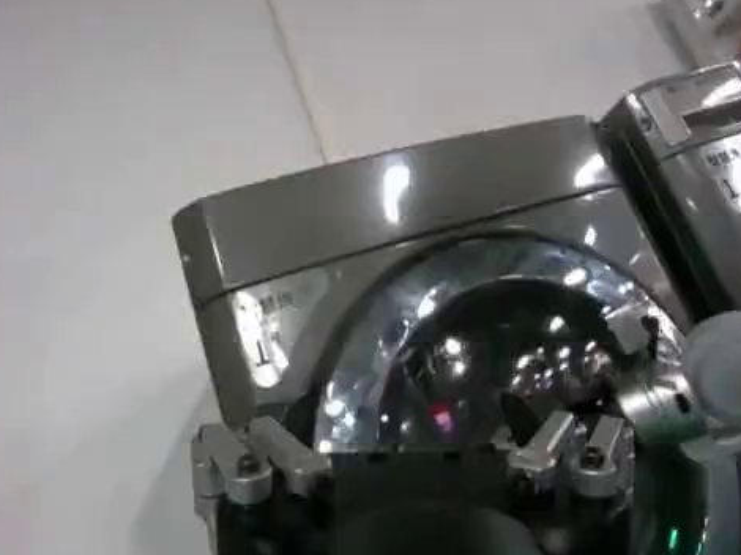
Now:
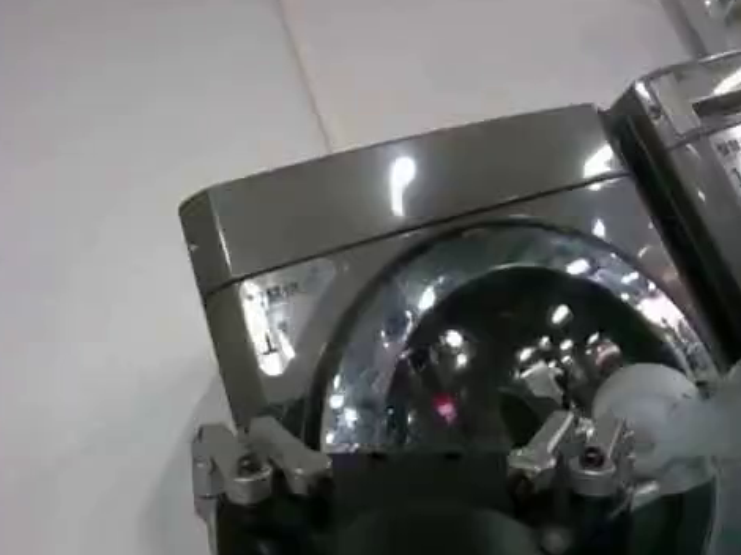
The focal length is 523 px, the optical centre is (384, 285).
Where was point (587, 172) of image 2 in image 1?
[579, 183]
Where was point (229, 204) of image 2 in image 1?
[223, 214]
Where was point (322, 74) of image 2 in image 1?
[316, 84]
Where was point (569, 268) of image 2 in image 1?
[564, 279]
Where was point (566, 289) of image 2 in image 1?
[561, 300]
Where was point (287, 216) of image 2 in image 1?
[282, 226]
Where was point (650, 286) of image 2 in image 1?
[643, 296]
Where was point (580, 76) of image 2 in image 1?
[572, 87]
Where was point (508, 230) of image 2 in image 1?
[503, 241]
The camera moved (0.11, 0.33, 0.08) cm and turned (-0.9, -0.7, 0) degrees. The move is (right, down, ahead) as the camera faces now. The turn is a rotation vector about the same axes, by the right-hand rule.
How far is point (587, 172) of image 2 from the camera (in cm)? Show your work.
Same point in image 1: (579, 183)
Lens distortion: small
Without the rotation = (579, 183) rotated by (0.9, 0.7, 0) degrees = (587, 174)
Disparity in y = 174 - 172 = 2 px, too small to triangulate
Depth ≈ 79.5 cm
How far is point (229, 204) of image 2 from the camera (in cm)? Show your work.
Same point in image 1: (223, 214)
Lens distortion: small
Without the rotation = (223, 214) rotated by (0.9, 0.7, 0) degrees = (230, 206)
Disparity in y = 206 - 204 = 2 px, too small to triangulate
Depth ≈ 69.8 cm
